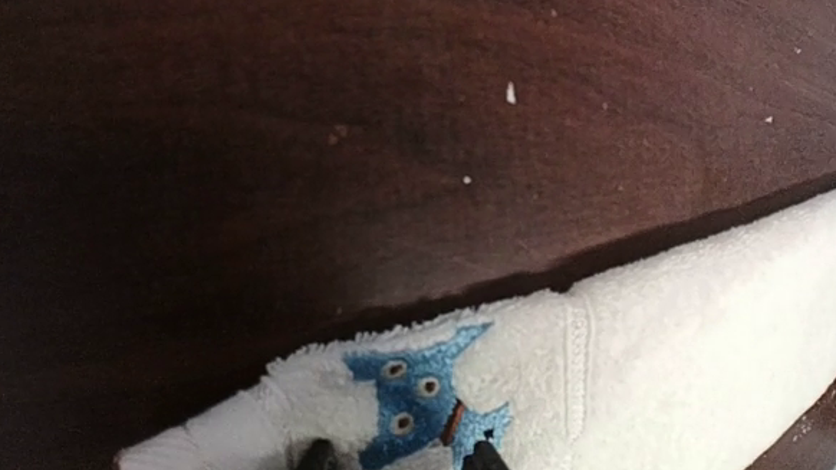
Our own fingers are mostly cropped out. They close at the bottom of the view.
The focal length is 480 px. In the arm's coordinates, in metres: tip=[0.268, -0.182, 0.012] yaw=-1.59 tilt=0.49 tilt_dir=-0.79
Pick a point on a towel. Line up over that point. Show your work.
Towel: at (628, 391)
Spot straight below the gripper: (400, 463)
Error right in the image: about 0.066 m
Error up in the image: about 0.003 m
Image right, in the arm's axes = (cos(yaw), sin(yaw)) = (cos(-1.59), sin(-1.59)) = (-0.019, -1.000)
Image up, in the arm's axes = (-sin(yaw), cos(yaw)) = (1.000, -0.019)
Move = error right * image right + error up * image up = 0.066 * (-0.019, -1.000) + 0.003 * (1.000, -0.019) = (0.002, -0.066) m
New position = tip + move = (0.268, -0.182) + (0.002, -0.066) = (0.270, -0.248) m
Distance to move = sqrt(0.002^2 + (-0.066)^2) = 0.066 m
Lined up already (within 0.02 m)? 0.066 >= 0.02, so no
